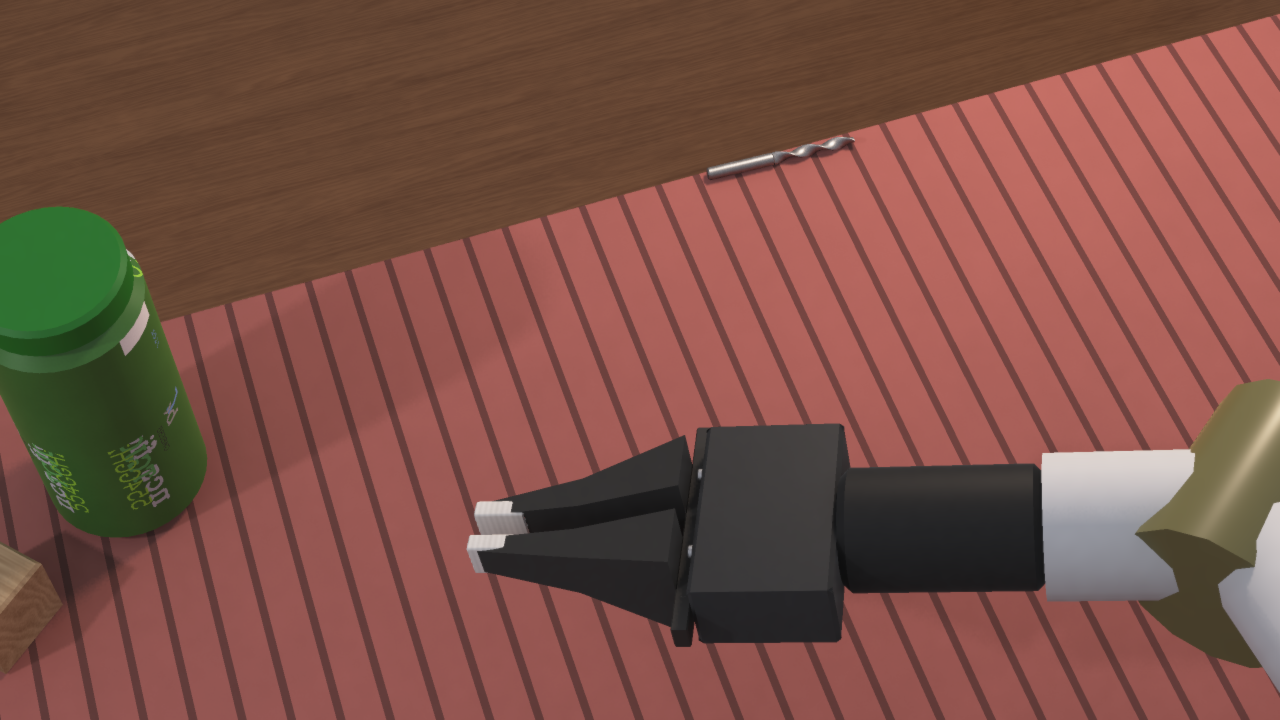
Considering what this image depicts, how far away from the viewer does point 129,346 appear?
81.6 cm

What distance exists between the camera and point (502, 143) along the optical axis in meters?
2.048

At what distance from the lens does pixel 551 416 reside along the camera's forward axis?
36.80 inches

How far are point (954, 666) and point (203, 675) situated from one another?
0.982ft

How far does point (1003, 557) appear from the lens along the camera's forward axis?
0.718 meters

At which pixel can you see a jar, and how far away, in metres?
(93,376), 0.811 metres

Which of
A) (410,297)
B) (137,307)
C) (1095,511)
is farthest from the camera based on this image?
(410,297)

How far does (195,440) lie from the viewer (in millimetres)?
899

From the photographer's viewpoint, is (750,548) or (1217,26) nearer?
(750,548)

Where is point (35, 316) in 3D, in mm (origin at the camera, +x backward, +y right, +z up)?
(-792, -220, 16)

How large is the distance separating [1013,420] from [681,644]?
25.2cm

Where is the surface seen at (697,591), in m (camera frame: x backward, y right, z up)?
(-0.724, 0.019, -0.077)

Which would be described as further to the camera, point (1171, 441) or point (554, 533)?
point (1171, 441)

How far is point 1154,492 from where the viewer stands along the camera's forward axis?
0.707m

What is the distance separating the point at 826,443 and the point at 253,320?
32.1cm

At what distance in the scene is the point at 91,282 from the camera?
0.800 meters

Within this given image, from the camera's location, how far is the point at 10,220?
0.818m

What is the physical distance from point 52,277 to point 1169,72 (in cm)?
53.6
